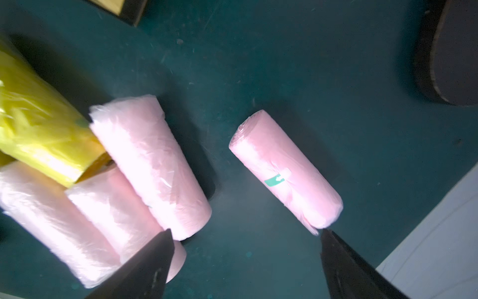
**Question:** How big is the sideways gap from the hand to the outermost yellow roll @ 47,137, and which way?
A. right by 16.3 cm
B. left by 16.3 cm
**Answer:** B

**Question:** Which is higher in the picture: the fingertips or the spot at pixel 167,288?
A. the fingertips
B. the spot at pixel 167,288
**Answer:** A

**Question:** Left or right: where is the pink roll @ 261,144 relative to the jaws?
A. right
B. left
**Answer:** A

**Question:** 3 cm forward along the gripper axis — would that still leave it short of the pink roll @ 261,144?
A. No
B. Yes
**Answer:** B

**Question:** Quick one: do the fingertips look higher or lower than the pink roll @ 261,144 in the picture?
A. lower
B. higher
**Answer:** A

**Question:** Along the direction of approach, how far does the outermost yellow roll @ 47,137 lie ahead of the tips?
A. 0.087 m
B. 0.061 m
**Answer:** B

